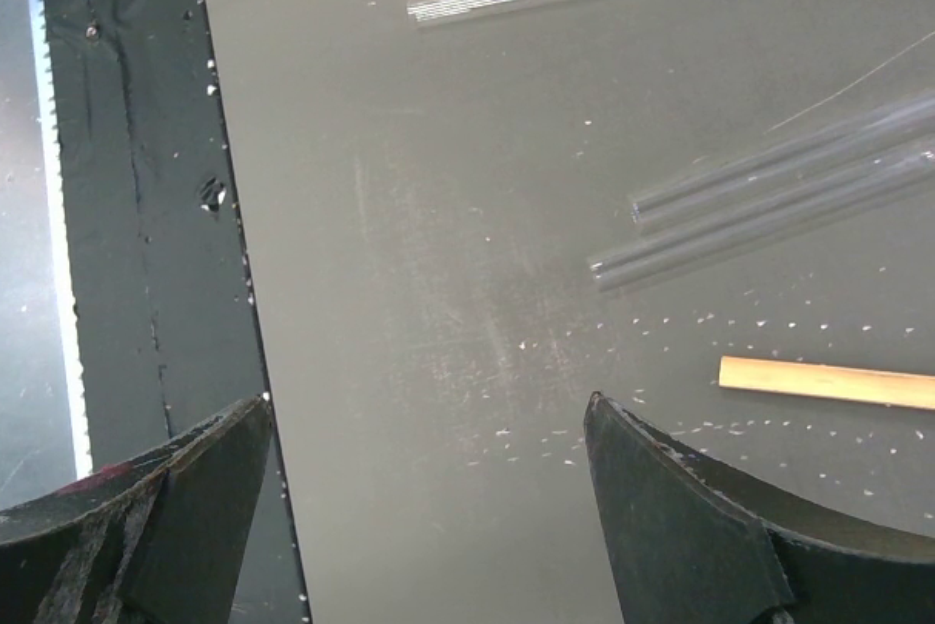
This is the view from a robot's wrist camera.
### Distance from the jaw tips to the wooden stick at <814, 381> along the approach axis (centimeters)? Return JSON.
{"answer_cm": 5.6}

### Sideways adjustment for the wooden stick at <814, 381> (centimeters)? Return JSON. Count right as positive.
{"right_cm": 15.1}

